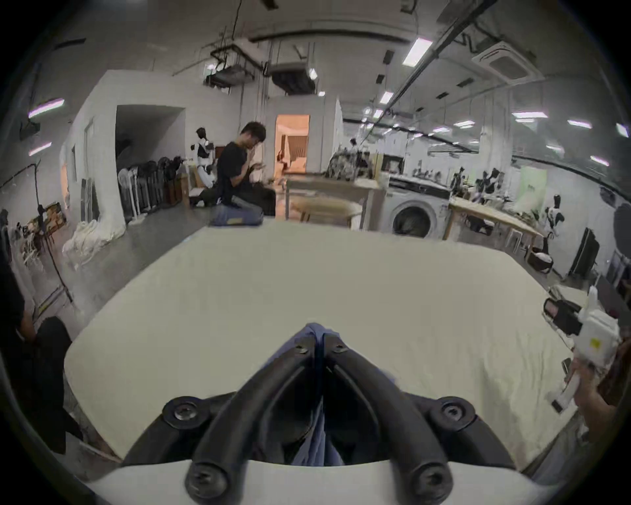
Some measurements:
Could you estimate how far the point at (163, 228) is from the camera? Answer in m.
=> 2.380 m
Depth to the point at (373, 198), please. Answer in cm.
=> 163.4 cm
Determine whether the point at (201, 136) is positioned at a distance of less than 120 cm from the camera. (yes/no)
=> no
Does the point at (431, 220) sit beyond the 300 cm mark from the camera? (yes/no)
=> no
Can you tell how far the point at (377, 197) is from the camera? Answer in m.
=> 1.562 m
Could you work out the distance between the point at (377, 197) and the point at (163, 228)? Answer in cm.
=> 313.5 cm
